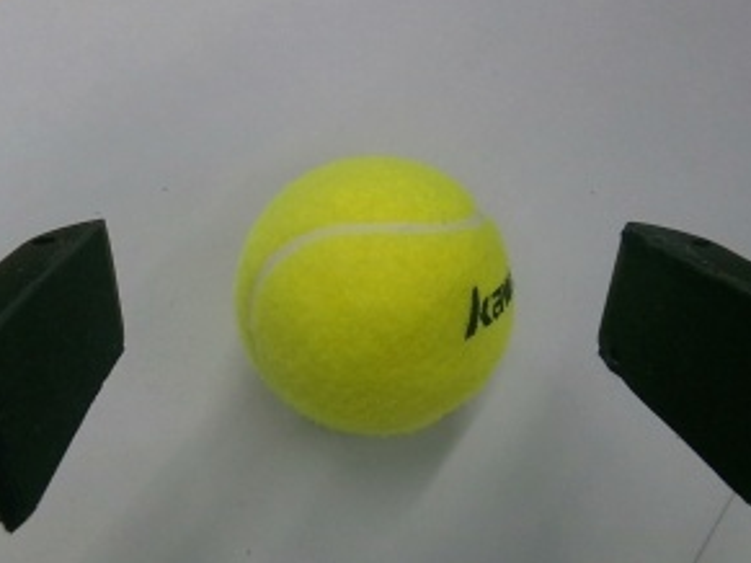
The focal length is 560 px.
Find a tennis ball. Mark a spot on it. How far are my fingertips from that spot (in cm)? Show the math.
Where the fingertips would meet: pixel (350, 273), depth ≈ 10.8 cm
Tennis ball: pixel (372, 290), depth ≈ 10.7 cm
Forward = object depth - fingertip depth = 10.7 - 10.8 = -0.1 cm
Right of the fingertips ≈ 0.4 cm
Down from the fingertips ≈ 0.3 cm
Straight-line distance = √(forward² + right² + down²) = √((-0.1)² + 0.4² + 0.3²) = 0.5 cm
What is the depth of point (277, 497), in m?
0.151
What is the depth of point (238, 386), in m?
0.162
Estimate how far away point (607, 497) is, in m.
0.156
